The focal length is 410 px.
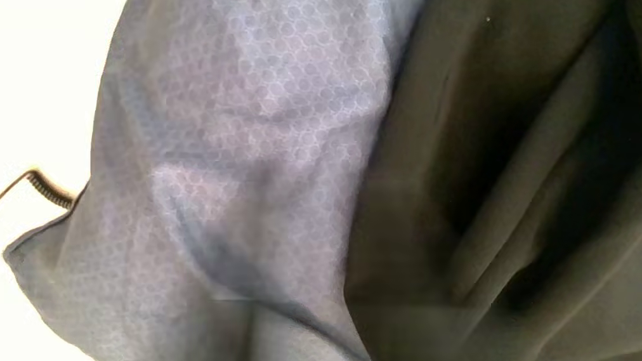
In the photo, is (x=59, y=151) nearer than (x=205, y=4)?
No

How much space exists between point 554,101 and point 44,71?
0.830 metres

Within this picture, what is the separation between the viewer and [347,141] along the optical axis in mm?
232

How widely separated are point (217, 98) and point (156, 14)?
6.5cm

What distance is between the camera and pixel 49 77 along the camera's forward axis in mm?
735

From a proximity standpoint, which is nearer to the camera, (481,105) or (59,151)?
(481,105)

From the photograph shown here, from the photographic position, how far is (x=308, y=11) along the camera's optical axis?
0.217m

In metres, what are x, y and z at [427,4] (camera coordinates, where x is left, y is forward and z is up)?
(-0.055, 0.223, 0.092)

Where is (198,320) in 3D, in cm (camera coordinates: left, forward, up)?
(7.2, 23.6, -8.2)

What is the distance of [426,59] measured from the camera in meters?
0.219

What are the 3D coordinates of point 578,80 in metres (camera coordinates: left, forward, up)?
(-0.124, 0.212, 0.048)

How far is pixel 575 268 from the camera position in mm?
199

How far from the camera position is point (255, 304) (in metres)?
0.239

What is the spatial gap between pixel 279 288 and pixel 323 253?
0.034 meters

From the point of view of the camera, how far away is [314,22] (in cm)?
21.9

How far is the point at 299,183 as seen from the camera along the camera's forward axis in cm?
23.0

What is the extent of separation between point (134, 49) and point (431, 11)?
0.173m

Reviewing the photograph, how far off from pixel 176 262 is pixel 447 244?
157 millimetres

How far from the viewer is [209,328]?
23.7cm

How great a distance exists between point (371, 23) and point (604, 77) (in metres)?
0.117
